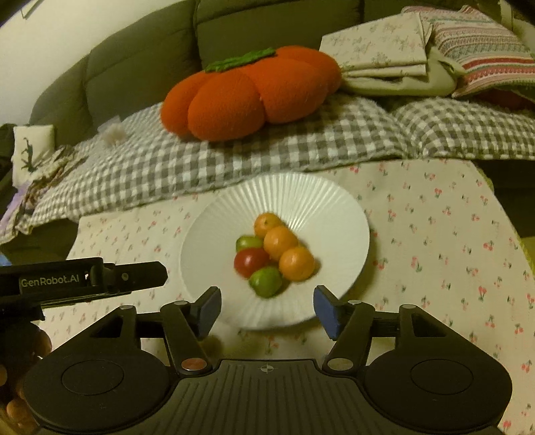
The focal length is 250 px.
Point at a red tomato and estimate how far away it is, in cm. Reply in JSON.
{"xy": [250, 262], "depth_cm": 25.3}
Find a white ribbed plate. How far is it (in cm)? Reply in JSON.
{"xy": [300, 200], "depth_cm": 31.4}
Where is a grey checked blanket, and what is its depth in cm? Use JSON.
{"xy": [234, 157], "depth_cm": 39.6}
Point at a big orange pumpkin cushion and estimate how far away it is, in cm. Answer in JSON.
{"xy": [247, 97], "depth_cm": 33.4}
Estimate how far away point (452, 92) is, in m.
0.36
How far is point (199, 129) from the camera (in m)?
0.36
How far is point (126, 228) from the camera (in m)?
0.41
